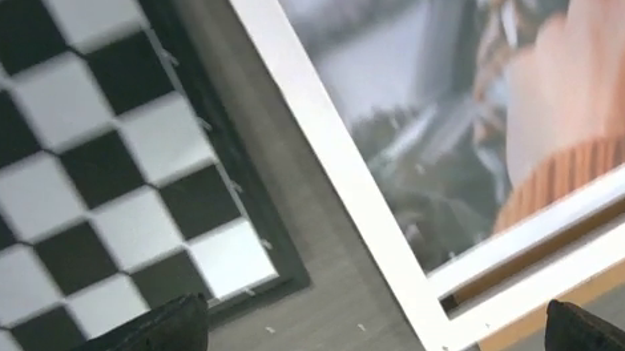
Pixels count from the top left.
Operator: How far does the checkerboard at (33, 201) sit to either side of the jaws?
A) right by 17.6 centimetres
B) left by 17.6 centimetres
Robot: B)
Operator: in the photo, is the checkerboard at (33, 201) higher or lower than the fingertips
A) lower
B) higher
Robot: B)
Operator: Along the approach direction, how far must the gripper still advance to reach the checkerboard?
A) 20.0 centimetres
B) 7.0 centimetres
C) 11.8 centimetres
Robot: C)
